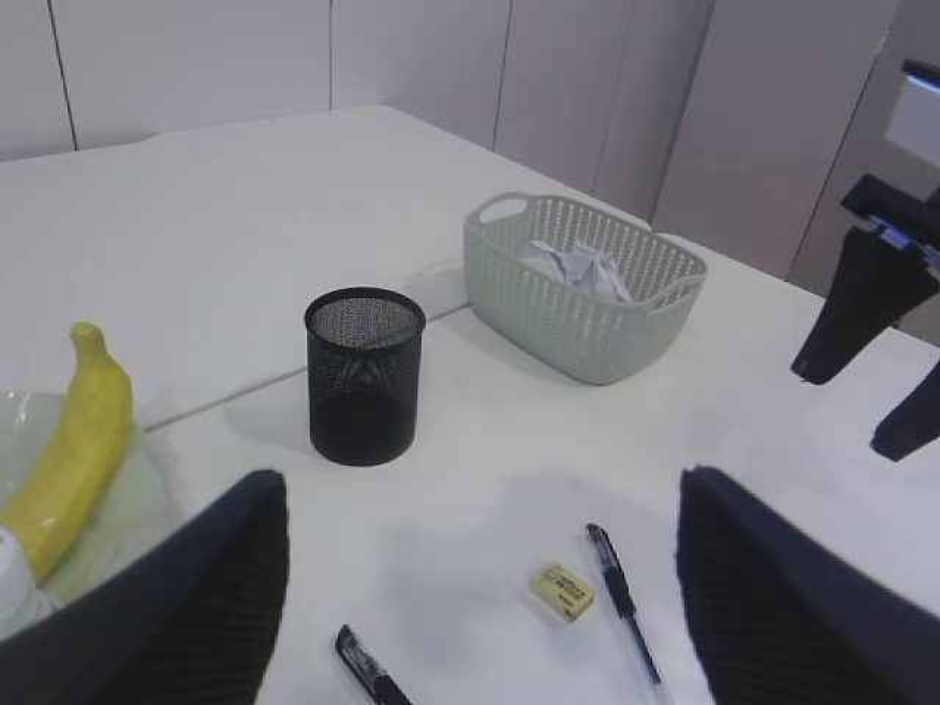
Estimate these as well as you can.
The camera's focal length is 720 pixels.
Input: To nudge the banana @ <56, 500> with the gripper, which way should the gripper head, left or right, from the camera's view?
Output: left
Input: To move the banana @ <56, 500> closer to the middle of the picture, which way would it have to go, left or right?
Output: right
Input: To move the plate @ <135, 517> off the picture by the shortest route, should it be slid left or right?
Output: left
